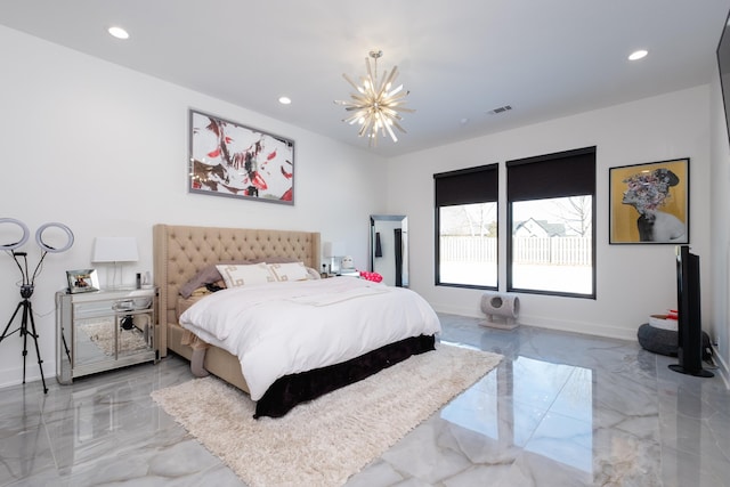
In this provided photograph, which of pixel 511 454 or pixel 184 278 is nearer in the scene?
pixel 511 454

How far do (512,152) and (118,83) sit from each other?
517cm

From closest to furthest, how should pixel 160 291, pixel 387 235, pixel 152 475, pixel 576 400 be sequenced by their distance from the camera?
1. pixel 152 475
2. pixel 576 400
3. pixel 160 291
4. pixel 387 235

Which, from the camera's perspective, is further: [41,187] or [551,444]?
[41,187]

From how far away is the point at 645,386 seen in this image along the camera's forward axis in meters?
2.78

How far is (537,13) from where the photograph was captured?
2.59 meters

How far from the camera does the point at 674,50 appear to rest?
10.1ft

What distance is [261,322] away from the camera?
236 cm

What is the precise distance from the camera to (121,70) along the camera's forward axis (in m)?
3.40

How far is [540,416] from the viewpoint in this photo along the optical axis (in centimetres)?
229

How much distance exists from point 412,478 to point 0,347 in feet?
11.6

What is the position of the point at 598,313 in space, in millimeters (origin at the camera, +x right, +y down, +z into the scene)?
(3154, 941, 4453)

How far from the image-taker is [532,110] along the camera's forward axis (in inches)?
174

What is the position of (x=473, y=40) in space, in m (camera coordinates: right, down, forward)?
(0.97, -1.81, 2.94)

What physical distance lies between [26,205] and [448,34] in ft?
13.0

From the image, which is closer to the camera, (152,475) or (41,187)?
(152,475)

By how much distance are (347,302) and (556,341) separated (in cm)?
293

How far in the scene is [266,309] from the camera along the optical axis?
8.17 ft

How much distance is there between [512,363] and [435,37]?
3.19 metres

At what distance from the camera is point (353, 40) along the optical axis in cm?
293

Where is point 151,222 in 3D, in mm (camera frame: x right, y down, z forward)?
(-2333, -224, 3592)

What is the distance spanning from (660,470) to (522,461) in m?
0.69

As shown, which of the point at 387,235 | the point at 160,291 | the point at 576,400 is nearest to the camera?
the point at 576,400
